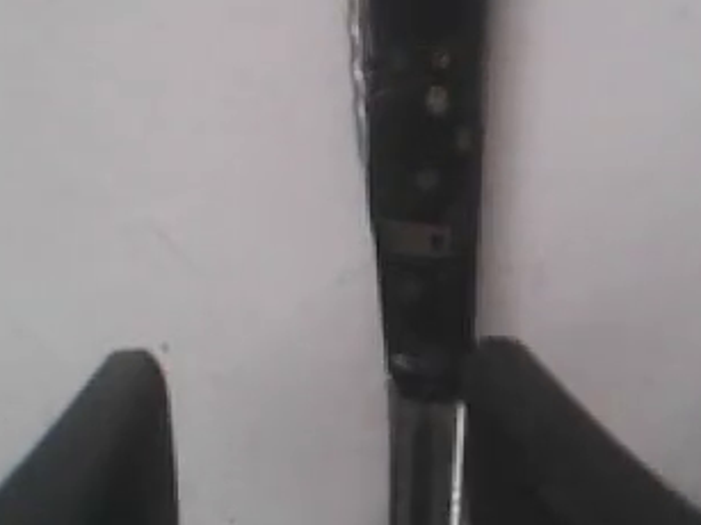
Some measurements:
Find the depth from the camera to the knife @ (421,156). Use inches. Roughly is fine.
The camera is 5 inches from the knife @ (421,156).
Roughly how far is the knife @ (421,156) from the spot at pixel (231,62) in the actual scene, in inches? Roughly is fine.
1 inch
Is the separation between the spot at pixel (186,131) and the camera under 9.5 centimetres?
No
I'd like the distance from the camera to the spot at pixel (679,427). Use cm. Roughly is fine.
That's 15 centimetres.
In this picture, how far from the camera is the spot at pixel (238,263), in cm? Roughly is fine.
Around 14 centimetres.
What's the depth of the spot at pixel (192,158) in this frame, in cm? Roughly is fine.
Roughly 14 centimetres from the viewpoint.
